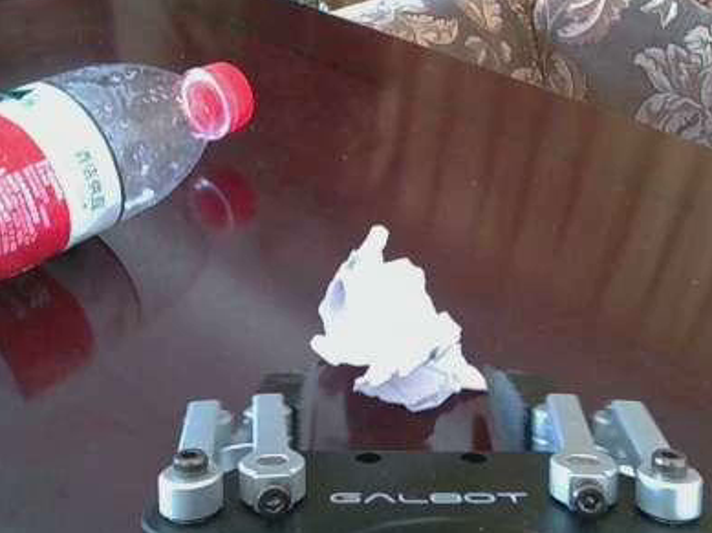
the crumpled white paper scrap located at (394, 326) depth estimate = 23.5 cm
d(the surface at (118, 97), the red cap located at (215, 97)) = 5.6 cm
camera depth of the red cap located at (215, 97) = 31.8 cm
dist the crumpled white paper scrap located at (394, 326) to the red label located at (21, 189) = 13.2 cm
